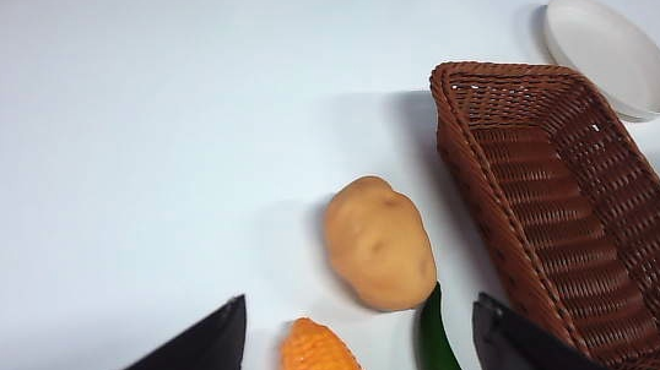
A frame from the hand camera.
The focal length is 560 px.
What lateral offset separates the potato at (379, 241) from the gripper's fingertips (inches)? Just the number. Use signs: + is left.
-0.4
Ignoring left-right and up-down, how far ahead of the fingers along the gripper's axis is the potato at (379, 241) (inches)? Just the number.
8.0
